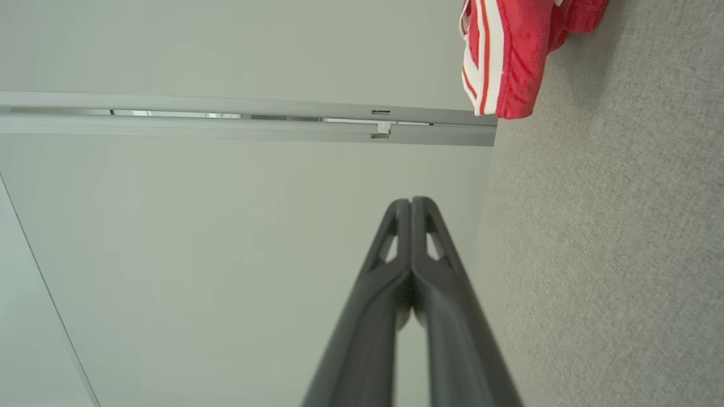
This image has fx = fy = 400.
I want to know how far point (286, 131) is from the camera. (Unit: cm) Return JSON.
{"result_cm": 72.6}

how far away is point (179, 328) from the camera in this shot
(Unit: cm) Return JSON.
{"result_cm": 94.8}

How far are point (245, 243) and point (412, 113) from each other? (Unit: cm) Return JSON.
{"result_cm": 42.8}

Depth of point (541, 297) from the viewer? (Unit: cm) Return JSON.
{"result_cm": 24.4}

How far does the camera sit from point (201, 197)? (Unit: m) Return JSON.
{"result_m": 0.779}

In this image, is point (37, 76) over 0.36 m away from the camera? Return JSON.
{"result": true}

